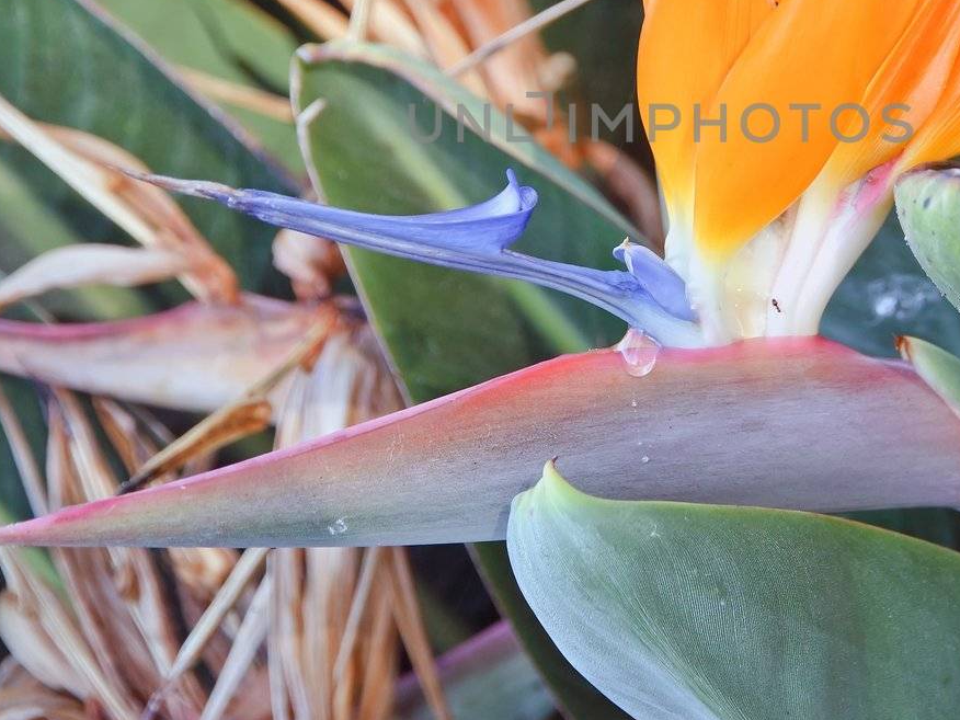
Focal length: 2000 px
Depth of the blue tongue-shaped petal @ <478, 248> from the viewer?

About 32.2 centimeters.

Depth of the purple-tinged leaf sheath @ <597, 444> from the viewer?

About 32.1 centimeters.

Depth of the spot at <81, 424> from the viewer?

About 45.6 centimeters.

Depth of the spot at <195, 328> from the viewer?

About 45.9 centimeters.

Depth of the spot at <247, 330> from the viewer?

About 46.1 centimeters.

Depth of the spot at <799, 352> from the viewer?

About 33.2 centimeters.

